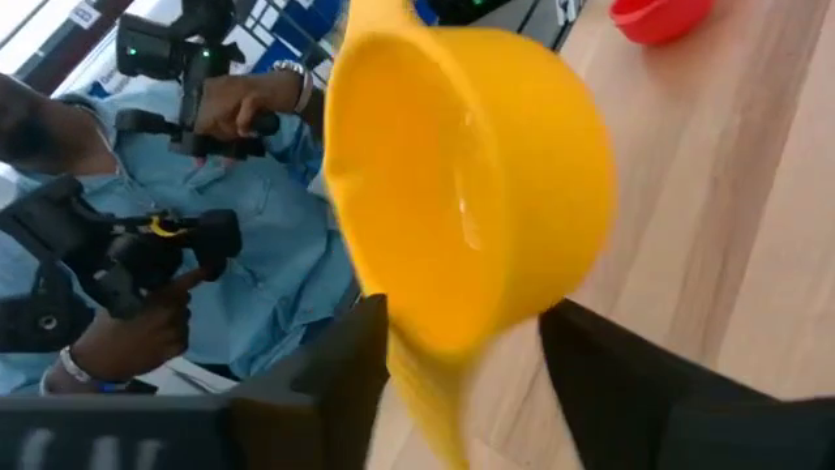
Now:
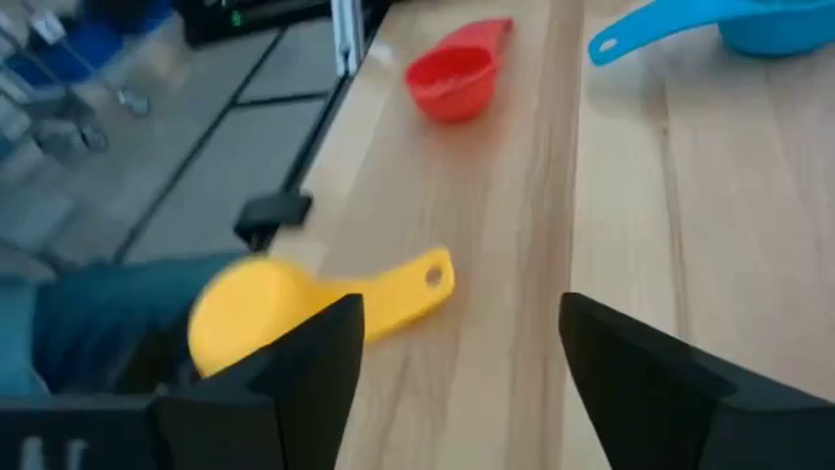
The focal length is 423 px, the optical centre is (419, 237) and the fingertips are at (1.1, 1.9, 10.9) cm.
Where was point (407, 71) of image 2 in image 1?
[614, 3]
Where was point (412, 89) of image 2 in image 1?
[616, 19]
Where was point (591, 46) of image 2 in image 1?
out of view
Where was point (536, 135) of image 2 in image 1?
[763, 34]
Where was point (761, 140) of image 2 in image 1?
out of view
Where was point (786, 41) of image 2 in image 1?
out of view
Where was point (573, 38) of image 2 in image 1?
out of view
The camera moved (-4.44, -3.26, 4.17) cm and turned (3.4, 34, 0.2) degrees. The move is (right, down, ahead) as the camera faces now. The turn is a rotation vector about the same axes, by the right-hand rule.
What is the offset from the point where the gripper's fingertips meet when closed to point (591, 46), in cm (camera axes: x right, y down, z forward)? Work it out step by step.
Same point in image 1: out of view, so can't triangulate
Estimated depth ≈ 25.6 cm
Right of the camera ≈ 10.5 cm
Down from the camera ≈ -11.7 cm
Offset = (right, down, depth) − fingertips = (10.5, -11.7, 25.6) − (1.1, 1.9, 10.9) = (9.4, -13.6, 14.7) cm
Would closing now pinch that exact spot? no
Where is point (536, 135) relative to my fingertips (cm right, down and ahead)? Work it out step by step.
Same point in image 1: (763, 34)
Lens distortion: small
Without the rotation = (763, 34) rotated by (-3.4, -34, -0.2) degrees = (453, 104)
Shift in x = 453 − 536 = -83 px
Pixels from centre = 453 − 419 = 34 px
Depth = (focal length × move right − pixels from centre × move ahead) / shift = (423 × (-4.44) − 34 × 4.17) / (-83) = (-1878.12 − 141.78) / (-83) = -2019.9 / (-83) = 24.3 cm
Right of the camera = (x − centre x) × depth / focal length = (536 − 419) × 24.3 / 423 = 6.7 cm
Down from the camera = (y − centre y) × depth / focal length = (135 − 237) × 24.3 / 423 = -5.9 cm
Offset = (right, down, depth) − fingertips = (6.7, -5.9, 24.3) − (1.1, 1.9, 10.9) = (5.6, -7.8, 13.4) cm
Would closing now pinch that exact spot? no
